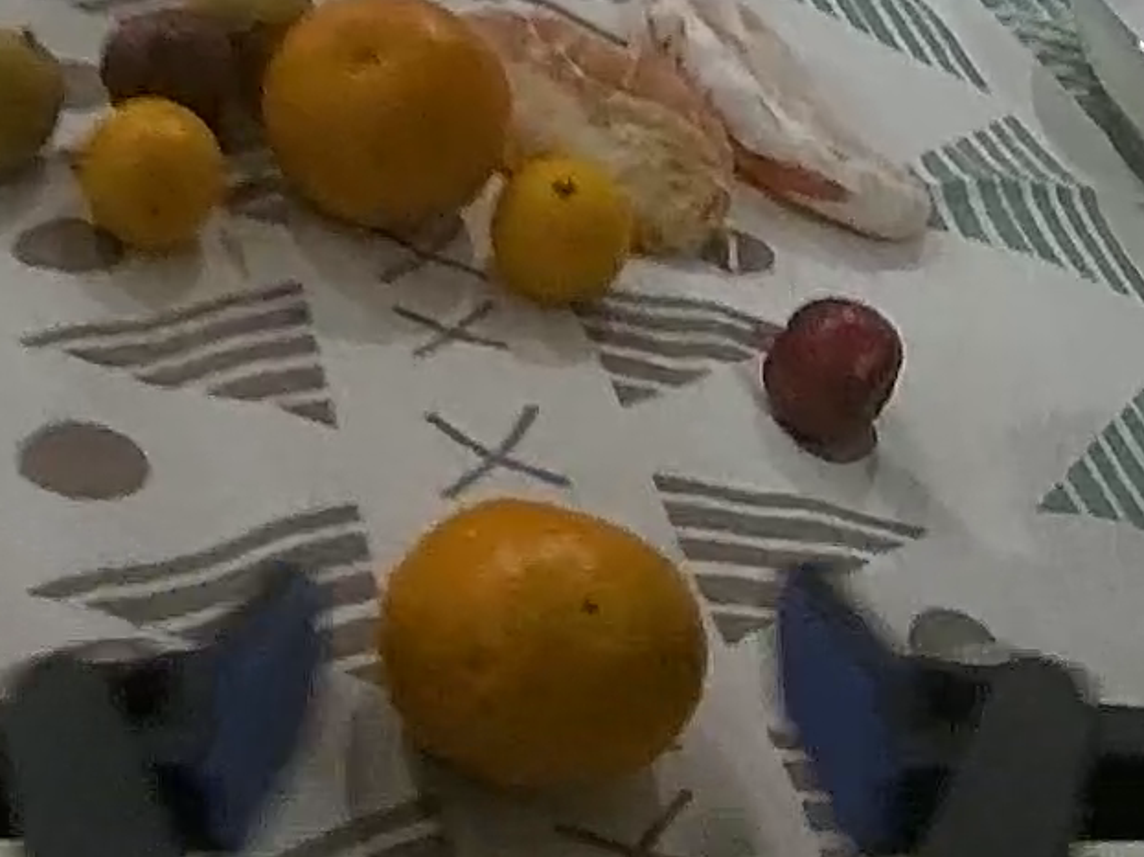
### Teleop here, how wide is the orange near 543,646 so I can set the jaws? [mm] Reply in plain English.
The real-world width of the orange near 543,646 is close to 38 mm.

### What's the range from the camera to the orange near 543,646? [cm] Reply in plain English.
The orange near 543,646 sits 14.6 cm from the camera.

